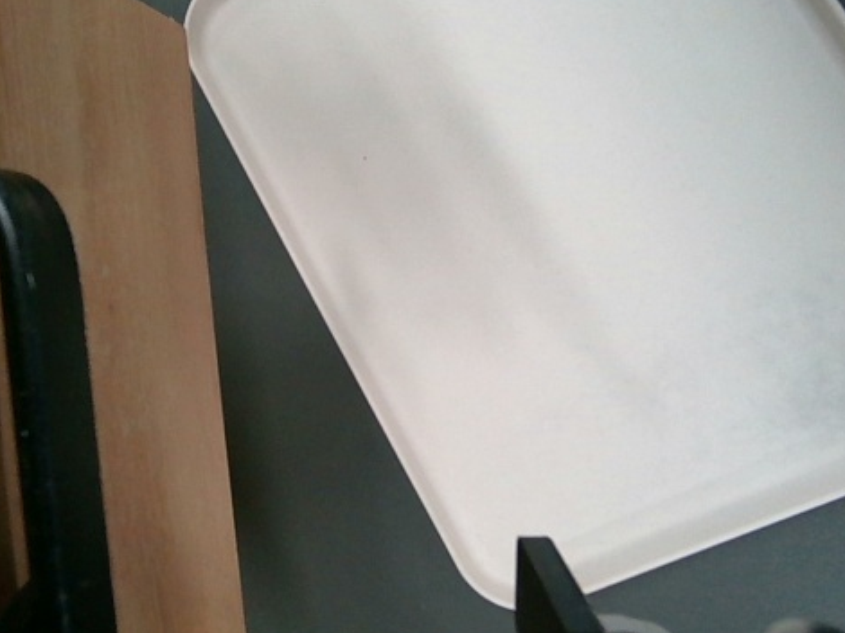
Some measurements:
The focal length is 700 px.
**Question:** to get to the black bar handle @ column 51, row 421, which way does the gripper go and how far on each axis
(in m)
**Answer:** Move the gripper 0.041 m left, 0.039 m up and 0.032 m back.

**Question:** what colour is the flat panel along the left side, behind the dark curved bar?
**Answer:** light brown, wood-toned

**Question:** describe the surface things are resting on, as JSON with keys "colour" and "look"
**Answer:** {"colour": "dark grey", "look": "flat and plain"}

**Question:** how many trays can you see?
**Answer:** There is one tray in view.

